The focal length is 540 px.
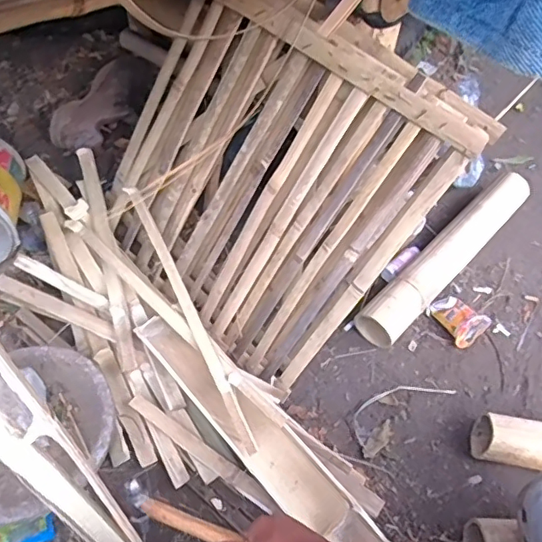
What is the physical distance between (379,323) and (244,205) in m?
0.297

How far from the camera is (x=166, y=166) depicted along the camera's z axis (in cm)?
92.3

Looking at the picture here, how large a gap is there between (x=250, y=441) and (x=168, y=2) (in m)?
0.854

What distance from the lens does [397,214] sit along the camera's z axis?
28.55 inches

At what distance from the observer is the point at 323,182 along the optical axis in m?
0.775

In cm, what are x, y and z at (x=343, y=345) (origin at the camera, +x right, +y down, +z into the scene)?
(12.8, 13.1, 94.5)

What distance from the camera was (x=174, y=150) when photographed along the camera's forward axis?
35.80 inches

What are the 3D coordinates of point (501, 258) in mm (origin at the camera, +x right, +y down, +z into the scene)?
(458, -25, 1064)

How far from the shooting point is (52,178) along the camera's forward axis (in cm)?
105.5

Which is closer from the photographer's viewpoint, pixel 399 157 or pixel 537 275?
pixel 399 157

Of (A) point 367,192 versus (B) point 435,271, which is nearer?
(A) point 367,192

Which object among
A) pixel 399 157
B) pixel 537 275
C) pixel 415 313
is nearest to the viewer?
pixel 399 157

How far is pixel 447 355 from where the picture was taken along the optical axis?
93.6cm

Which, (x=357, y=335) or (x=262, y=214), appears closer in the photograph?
(x=262, y=214)

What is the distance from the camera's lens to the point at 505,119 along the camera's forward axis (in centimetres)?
124.6

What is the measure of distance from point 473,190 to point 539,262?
209 millimetres

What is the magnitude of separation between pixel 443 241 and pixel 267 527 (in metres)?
0.645

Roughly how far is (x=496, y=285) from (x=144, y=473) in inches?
28.27

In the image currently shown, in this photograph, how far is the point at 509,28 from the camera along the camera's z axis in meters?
0.182

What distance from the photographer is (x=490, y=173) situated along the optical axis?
4.002 ft

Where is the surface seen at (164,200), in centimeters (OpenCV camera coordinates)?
(-18.3, -12.2, 92.2)

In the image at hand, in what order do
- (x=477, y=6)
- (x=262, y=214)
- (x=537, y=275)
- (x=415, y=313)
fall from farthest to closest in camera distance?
(x=537, y=275)
(x=415, y=313)
(x=262, y=214)
(x=477, y=6)

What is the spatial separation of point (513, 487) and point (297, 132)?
619 mm
